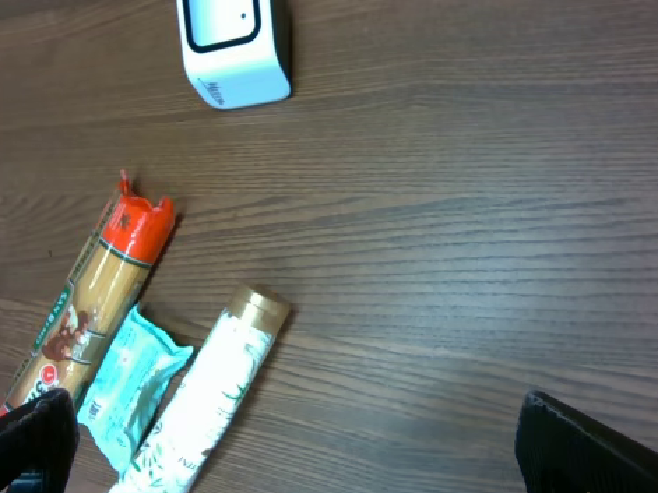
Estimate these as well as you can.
(1) After going 30 centimetres forward, am I still short of the small white box located at (235, 30)?
1: No
2: Yes
Solution: 2: Yes
(2) lateral offset of the small white box located at (235, 30) from the gripper fingers?
1: right by 5.4 centimetres
2: left by 5.4 centimetres
Solution: 2: left by 5.4 centimetres
(3) As viewed from the wrist camera, by how much is the small white box located at (235, 30) above or below the gripper's line?
1: up by 8.2 centimetres
2: down by 8.2 centimetres
Solution: 1: up by 8.2 centimetres
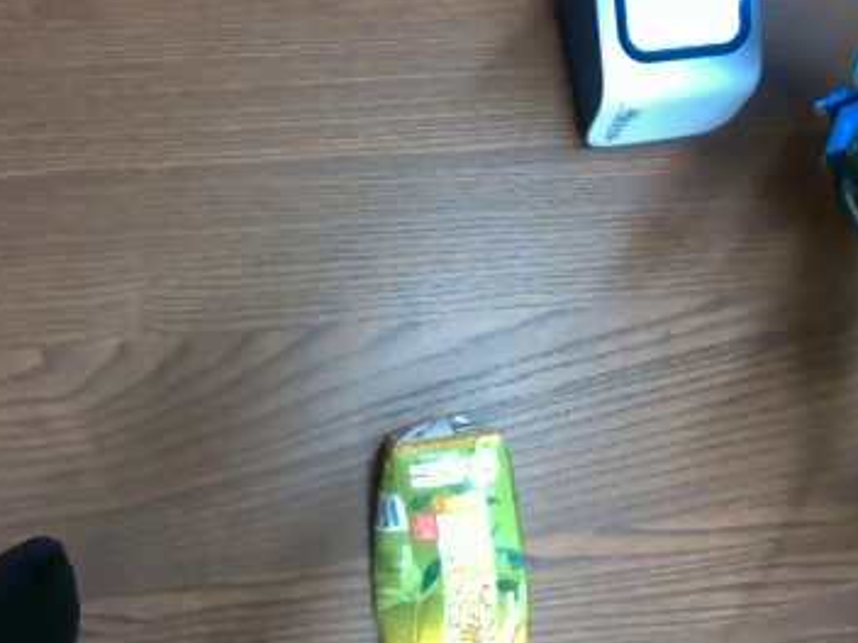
(4) After going 14 centimetres forward, am I still short of the green-yellow packet located at (452, 583)?
1: Yes
2: No
Solution: 1: Yes
(5) lateral offset of the green-yellow packet located at (452, 583) from the gripper fingers?
Solution: left by 1.3 centimetres
